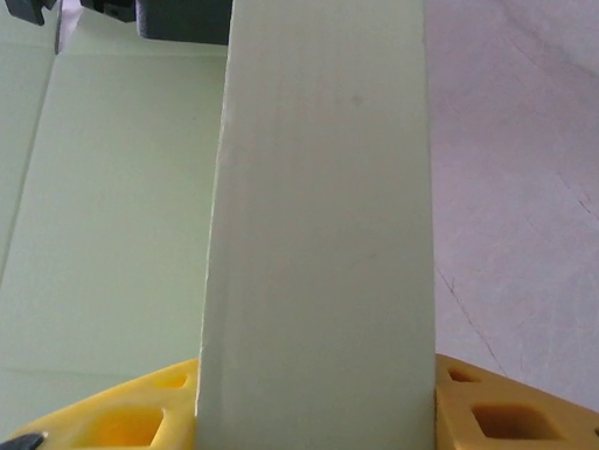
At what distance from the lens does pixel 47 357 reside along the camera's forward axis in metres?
0.172

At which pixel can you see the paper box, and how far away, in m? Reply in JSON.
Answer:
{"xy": [314, 222], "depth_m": 0.076}

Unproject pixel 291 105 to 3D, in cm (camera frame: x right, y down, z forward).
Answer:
(-0.1, -2.1, 8.2)

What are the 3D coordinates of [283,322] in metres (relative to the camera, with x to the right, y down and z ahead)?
(-0.003, 0.015, 0.073)

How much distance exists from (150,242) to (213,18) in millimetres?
88

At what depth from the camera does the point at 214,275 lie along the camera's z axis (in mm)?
74

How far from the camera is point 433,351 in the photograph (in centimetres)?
7.1

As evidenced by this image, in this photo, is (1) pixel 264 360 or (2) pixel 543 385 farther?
(2) pixel 543 385

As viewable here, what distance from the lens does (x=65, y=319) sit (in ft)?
0.579

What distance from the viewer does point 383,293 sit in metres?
0.074

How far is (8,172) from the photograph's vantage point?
7.63 inches

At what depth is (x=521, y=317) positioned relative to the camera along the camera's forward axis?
0.715 feet

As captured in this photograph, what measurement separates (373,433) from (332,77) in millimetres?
60

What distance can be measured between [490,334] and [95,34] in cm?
23.4

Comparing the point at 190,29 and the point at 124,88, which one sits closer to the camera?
the point at 190,29

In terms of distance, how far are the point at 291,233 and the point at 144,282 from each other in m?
0.120

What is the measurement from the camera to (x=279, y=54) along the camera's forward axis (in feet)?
0.278

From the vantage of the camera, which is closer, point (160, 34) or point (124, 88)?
point (160, 34)
